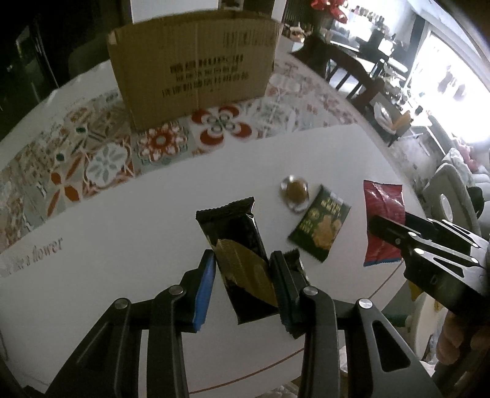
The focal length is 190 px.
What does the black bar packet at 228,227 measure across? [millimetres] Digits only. 31
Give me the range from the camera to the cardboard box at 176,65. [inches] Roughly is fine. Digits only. 7
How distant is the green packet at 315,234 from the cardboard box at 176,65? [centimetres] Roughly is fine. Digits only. 26
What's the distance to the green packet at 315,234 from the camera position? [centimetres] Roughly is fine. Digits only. 20
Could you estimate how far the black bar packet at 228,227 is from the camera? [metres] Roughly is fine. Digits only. 0.12
